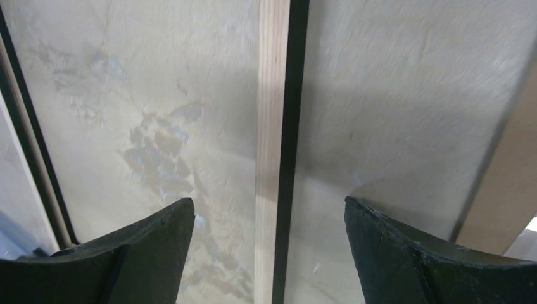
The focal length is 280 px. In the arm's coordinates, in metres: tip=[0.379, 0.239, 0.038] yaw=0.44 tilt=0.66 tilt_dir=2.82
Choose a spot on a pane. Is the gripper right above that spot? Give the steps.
Pane: at (416, 61)
Going straight down, the gripper lands at: (289, 186)
Error right in the picture ≈ 0.057 m
Error up in the picture ≈ 0.074 m
Picture right, in the arm's axes = (cos(yaw), sin(yaw)) = (cos(0.44), sin(0.44)) = (0.905, 0.426)
Picture up, in the arm's axes = (-sin(yaw), cos(yaw)) = (-0.426, 0.905)
Move = error right × picture right + error up × picture up = 0.057 × (0.905, 0.426) + 0.074 × (-0.426, 0.905) = (0.020, 0.091) m
Target = tip + move = (0.379, 0.239) + (0.020, 0.091) = (0.399, 0.330) m
Distance to move = √(0.020² + 0.091²) = 0.093 m
Lined up (within 0.02 m)? 0.093 ≥ 0.02, so no
